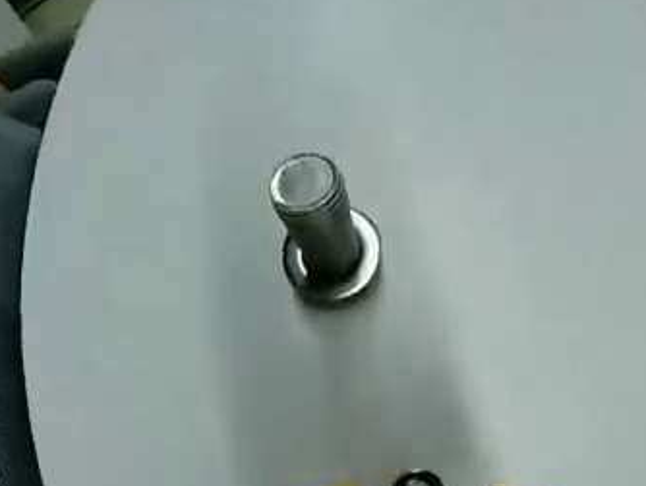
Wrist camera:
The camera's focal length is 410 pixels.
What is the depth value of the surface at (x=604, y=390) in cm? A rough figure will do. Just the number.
12
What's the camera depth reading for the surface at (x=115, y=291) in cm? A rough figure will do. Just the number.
18
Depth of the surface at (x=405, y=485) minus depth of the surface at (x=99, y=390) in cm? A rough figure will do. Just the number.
-3
